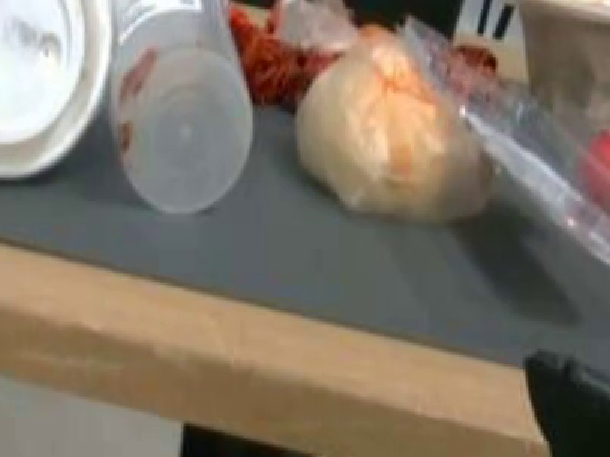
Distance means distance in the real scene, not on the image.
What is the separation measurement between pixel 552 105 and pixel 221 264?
38.3 centimetres

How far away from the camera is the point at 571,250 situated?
36.7 cm

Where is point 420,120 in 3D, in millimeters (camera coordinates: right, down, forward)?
(48, -34, 342)

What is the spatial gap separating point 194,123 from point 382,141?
9.1cm

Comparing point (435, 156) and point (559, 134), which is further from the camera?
point (559, 134)

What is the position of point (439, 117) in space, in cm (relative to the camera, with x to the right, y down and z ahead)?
(5.8, -3.6, 34.9)

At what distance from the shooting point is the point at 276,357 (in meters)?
0.233

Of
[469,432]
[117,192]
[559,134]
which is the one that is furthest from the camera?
[559,134]

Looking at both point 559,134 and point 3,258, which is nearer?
point 3,258

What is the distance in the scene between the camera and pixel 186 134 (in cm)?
28.8

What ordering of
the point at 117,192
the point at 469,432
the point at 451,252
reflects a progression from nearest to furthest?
1. the point at 469,432
2. the point at 117,192
3. the point at 451,252

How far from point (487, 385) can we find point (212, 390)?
0.297 feet

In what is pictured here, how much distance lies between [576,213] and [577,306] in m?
0.031

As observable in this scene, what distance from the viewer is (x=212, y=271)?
0.266 metres

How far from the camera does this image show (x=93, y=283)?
0.241 metres

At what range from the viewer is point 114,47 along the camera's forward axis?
29.7 centimetres

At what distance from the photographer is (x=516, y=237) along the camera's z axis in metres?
0.363

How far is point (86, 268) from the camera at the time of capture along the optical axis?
9.75 inches

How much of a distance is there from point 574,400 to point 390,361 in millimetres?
138

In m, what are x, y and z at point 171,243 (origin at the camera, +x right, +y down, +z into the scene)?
(-0.051, 0.004, 0.275)

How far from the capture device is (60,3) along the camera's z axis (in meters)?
0.274

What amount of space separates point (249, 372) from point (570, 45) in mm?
397

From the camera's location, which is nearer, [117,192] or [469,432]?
[469,432]
